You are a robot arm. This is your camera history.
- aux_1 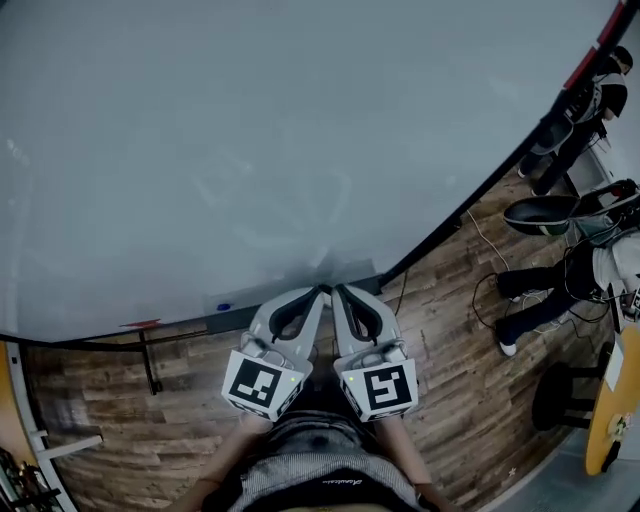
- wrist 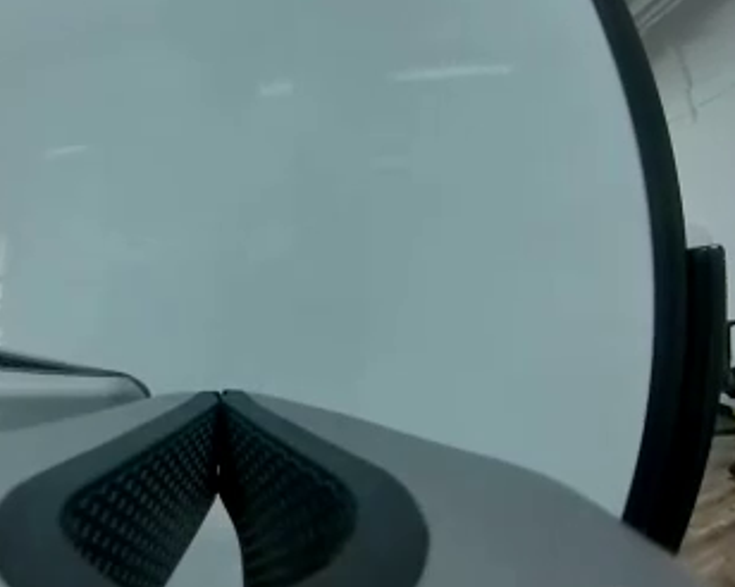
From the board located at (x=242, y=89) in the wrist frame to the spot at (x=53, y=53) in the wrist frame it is 145 mm.
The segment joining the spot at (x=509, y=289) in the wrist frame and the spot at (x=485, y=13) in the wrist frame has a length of 128 mm.
